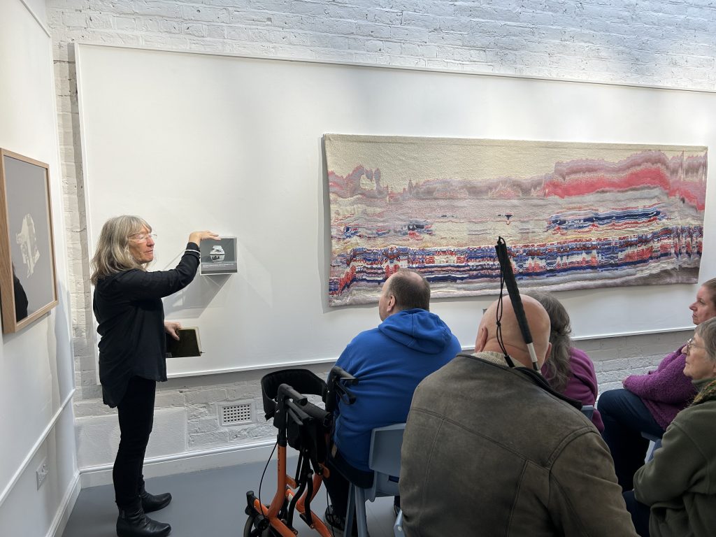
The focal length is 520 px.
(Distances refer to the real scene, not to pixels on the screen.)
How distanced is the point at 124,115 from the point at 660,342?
4277mm

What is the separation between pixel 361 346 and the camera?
6.59 ft

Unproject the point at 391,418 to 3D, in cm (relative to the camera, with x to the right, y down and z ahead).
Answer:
(13, 56, 195)

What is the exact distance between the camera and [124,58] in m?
2.89

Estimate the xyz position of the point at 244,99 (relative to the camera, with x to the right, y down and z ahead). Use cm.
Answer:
(-69, -102, 313)

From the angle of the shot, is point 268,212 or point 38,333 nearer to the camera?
point 38,333

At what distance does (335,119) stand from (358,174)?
375mm

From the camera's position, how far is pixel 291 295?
3318 mm

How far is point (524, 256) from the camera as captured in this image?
12.3ft

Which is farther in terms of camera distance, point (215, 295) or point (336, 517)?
point (215, 295)

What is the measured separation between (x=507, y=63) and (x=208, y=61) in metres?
2.05

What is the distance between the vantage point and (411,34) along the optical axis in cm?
343

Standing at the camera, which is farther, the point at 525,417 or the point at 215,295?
the point at 215,295

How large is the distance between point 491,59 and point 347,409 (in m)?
2.77

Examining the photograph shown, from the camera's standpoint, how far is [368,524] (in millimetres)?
2592

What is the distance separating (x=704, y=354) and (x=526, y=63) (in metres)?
2.63

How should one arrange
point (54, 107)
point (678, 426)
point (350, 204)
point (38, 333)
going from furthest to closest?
point (350, 204)
point (54, 107)
point (38, 333)
point (678, 426)

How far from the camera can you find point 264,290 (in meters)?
3.26

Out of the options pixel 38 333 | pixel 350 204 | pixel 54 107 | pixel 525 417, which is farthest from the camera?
pixel 350 204

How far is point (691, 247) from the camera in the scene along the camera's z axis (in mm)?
4164

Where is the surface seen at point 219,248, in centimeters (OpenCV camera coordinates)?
(-83, -12, 309)

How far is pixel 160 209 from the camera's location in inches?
119

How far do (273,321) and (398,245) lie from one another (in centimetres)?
96
